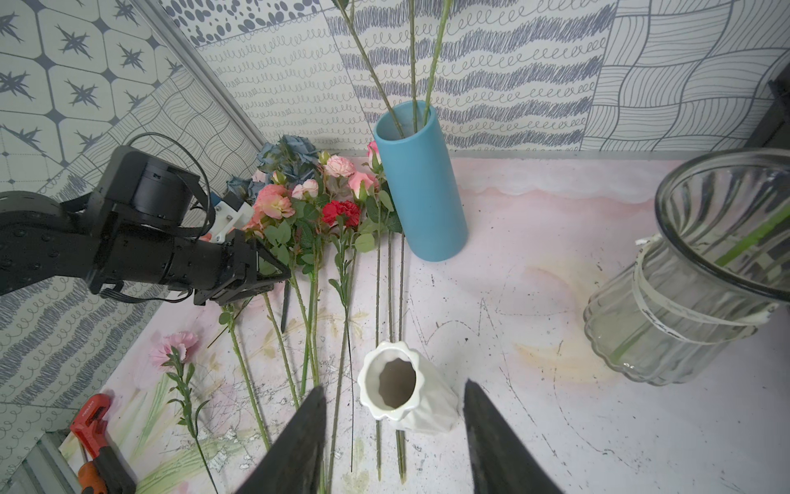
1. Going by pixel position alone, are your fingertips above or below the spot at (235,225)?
below
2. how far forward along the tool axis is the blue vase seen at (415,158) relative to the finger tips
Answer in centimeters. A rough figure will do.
24
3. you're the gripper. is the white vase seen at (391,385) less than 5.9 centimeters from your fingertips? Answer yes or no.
no
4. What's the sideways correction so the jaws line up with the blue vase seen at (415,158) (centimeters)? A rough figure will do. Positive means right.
2
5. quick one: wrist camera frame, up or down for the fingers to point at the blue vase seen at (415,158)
up
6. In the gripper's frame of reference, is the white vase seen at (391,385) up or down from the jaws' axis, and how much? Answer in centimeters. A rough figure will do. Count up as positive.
-11
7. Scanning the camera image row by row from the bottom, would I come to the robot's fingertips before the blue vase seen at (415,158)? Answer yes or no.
yes
